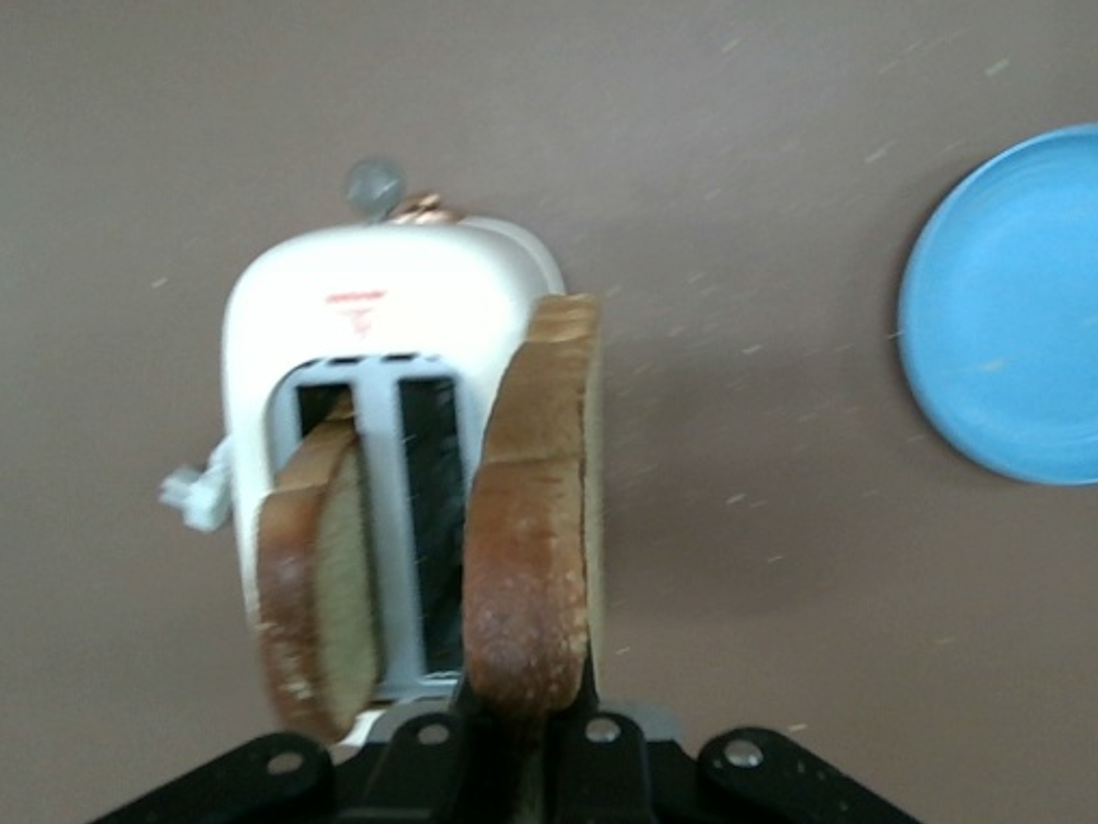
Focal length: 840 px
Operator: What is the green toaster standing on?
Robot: The toaster is white rather than green, and it stands on a plain brownish surface.
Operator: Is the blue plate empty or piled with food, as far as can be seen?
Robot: Empty, apart from crumbs
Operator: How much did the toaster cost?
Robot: The photo can't show what the toaster cost.
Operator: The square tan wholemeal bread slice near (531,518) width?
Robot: 19 millimetres.
